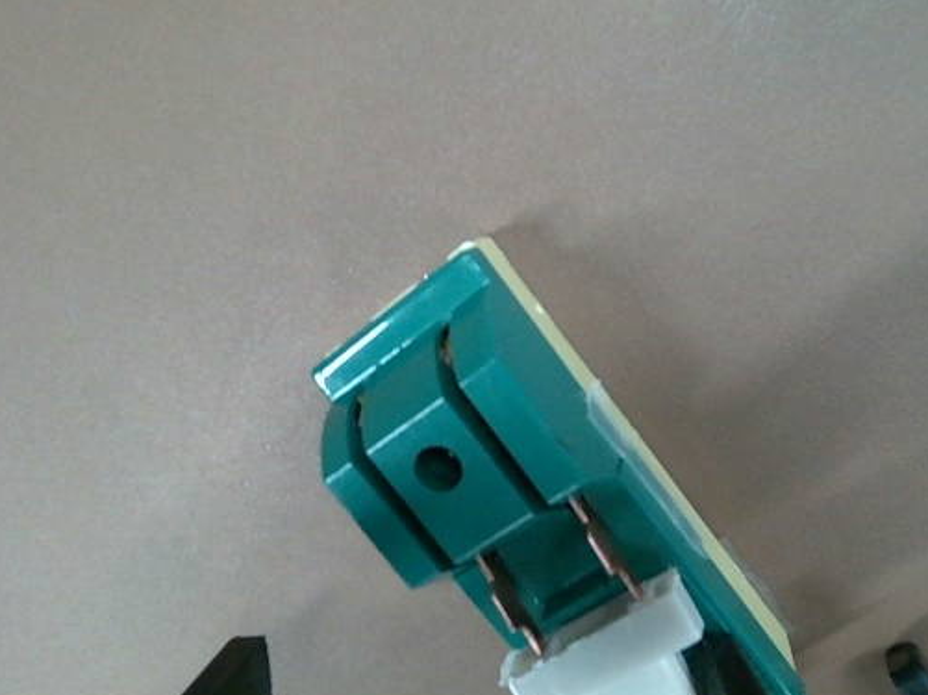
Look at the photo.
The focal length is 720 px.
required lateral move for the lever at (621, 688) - right
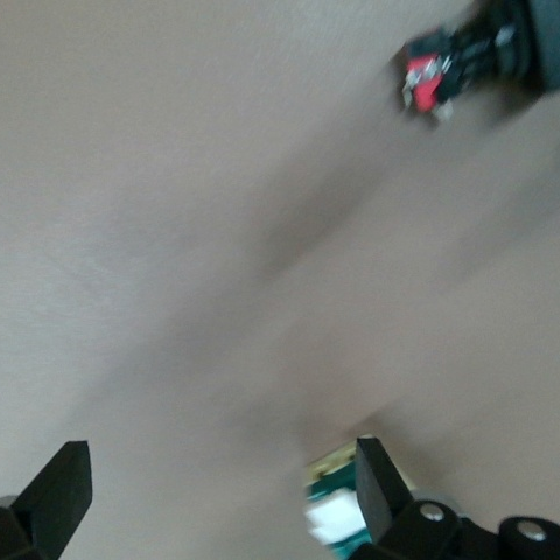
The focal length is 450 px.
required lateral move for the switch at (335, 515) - right
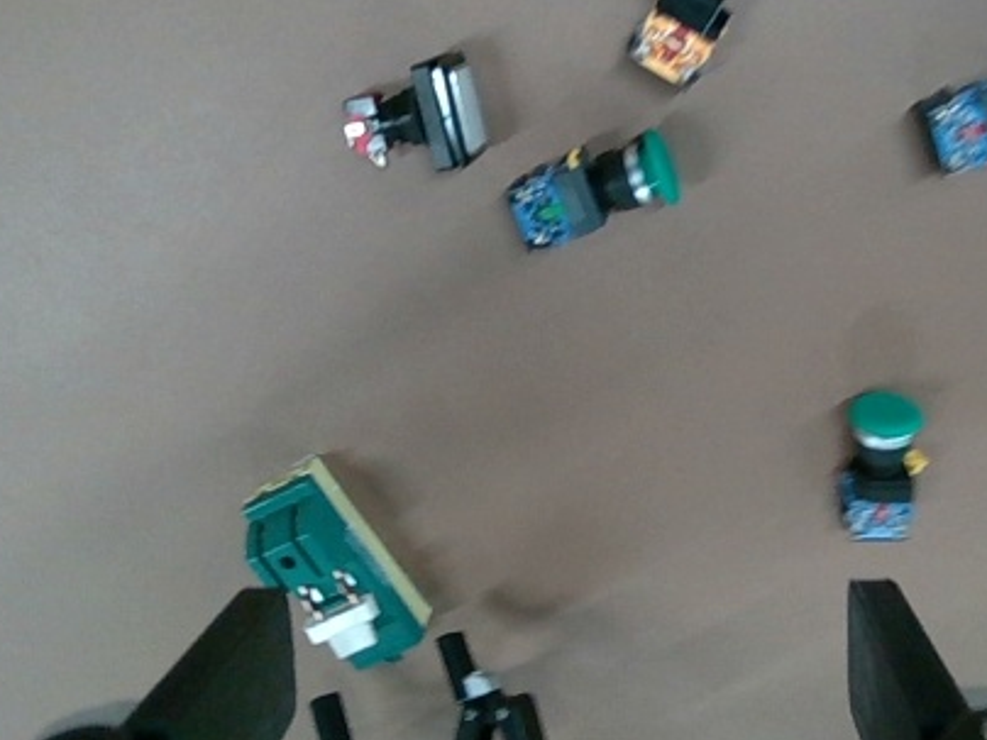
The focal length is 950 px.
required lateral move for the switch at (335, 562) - left
